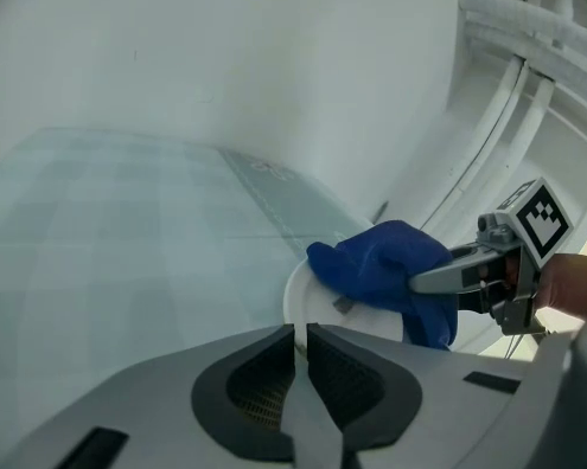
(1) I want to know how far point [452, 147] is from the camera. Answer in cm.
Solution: Around 80.8 cm
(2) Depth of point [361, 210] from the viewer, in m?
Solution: Around 1.031 m
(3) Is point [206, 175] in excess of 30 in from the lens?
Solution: No
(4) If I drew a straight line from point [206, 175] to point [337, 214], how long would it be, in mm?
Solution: Around 282 mm
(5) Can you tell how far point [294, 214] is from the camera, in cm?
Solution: Around 30.0 cm
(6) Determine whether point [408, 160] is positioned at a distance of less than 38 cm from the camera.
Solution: No
